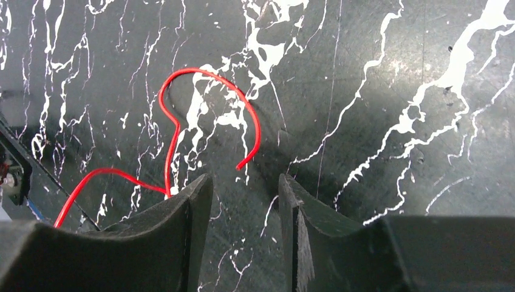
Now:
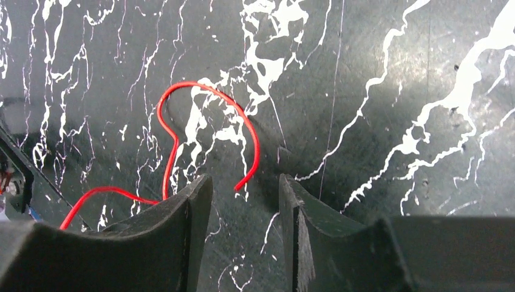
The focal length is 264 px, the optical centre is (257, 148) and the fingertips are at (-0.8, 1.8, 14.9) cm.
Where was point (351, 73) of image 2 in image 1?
[349, 56]
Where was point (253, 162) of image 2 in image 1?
[254, 145]
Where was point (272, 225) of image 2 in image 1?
[272, 208]
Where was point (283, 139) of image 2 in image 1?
[283, 122]
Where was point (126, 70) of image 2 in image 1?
[127, 59]
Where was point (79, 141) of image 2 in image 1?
[79, 130]
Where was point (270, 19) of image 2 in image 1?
[271, 5]
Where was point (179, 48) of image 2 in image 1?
[181, 35]
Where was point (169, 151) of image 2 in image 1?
[170, 138]
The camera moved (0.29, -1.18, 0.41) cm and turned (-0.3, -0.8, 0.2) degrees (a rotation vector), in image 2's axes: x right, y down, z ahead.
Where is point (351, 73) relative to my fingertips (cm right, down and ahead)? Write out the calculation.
Match in image 1: (349, 56)
Lens distortion: small
With the camera's turn undone = (349, 56) rotated by (0.3, 0.8, -0.2) degrees = (353, 54)
Shift in y = 54 - 73 = -19 px
Pixels from centre = 54 - 148 = -94 px
Depth = (focal length * move down - pixels from centre * move ahead) / shift = (264 * (-1.18) - (-94) * 0.41) / (-19) = (-311.52 - (-38.54)) / (-19) = -272.98 / (-19) = 14.4 cm
Right of the camera = (x - centre x) * depth / focal length = (351 - 257) * 14.4 / 264 = 5.1 cm
Down from the camera = (y - centre y) * depth / focal length = (73 - 148) * 14.4 / 264 = -4.1 cm
Offset = (right, down, depth) - fingertips = (5.1, -4.1, 14.4) - (-0.8, 1.8, 14.9) = (5.9, -5.9, -0.5) cm
If I closed now, would that point be between the fingertips? no
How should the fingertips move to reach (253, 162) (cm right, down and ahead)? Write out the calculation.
Match in image 1: (254, 145)
Lens distortion: small
With the camera's turn undone = (254, 145) rotated by (0.3, 0.8, -0.2) degrees = (258, 144)
Shift in y = 144 - 162 = -18 px
Pixels from centre = 144 - 148 = -4 px
Depth = (focal length * move down - pixels from centre * move ahead) / shift = (264 * (-1.18) - (-4) * 0.41) / (-18) = (-311.52 - (-1.64)) / (-18) = -309.88 / (-18) = 17.2 cm
Right of the camera = (x - centre x) * depth / focal length = (253 - 257) * 17.2 / 264 = -0.3 cm
Down from the camera = (y - centre y) * depth / focal length = (162 - 148) * 17.2 / 264 = 0.9 cm
Offset = (right, down, depth) - fingertips = (-0.3, 0.9, 17.2) - (-0.8, 1.8, 14.9) = (0.5, -0.9, 2.3) cm
If I closed now, would that point be between the fingertips? no
